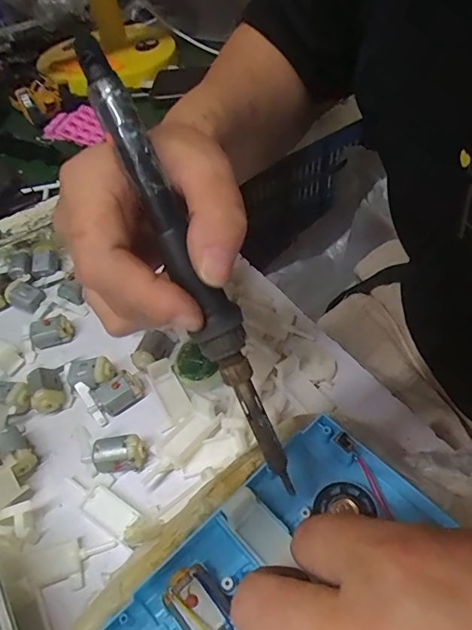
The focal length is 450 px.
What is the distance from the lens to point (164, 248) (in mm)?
175

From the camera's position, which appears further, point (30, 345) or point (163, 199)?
point (30, 345)

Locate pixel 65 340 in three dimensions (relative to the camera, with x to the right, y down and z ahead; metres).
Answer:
(-0.125, 0.018, 0.327)

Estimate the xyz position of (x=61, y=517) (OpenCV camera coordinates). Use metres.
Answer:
(-0.098, 0.113, 0.250)

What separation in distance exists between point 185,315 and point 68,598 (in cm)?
16.8

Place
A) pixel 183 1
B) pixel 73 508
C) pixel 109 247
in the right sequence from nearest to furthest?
pixel 109 247 < pixel 73 508 < pixel 183 1

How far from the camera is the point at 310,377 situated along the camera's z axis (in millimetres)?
289

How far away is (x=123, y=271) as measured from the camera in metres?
0.159

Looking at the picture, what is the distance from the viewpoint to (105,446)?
10.06 inches

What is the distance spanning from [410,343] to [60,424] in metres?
0.264

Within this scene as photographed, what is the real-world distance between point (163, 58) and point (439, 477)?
0.622m

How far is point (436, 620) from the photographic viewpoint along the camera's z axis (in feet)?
0.353

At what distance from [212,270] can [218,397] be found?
14.1 cm

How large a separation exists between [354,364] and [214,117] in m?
0.174

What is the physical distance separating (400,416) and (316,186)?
91.6 cm

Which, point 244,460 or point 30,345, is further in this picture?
point 30,345

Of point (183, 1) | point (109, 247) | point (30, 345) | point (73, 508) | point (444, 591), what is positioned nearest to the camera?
point (444, 591)

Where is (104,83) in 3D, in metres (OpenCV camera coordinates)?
(-0.049, -0.085, 0.165)

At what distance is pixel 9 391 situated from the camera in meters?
0.287

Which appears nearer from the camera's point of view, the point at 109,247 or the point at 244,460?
the point at 109,247

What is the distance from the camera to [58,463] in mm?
271

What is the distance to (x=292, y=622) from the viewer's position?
0.413 ft

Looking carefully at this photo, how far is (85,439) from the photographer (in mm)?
256
